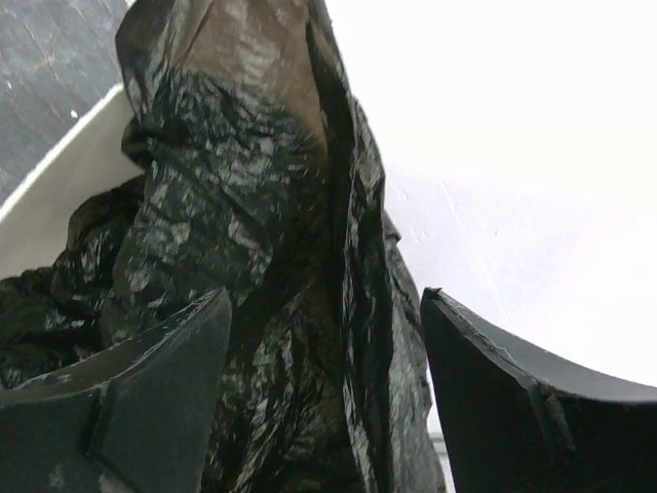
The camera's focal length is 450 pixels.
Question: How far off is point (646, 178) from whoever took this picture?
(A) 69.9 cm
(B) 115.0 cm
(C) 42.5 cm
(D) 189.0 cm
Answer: C

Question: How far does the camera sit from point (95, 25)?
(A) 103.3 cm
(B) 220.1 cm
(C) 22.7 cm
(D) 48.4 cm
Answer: D

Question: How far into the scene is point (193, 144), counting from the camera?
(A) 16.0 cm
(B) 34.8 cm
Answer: A

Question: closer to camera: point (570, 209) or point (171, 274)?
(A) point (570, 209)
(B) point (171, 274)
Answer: B

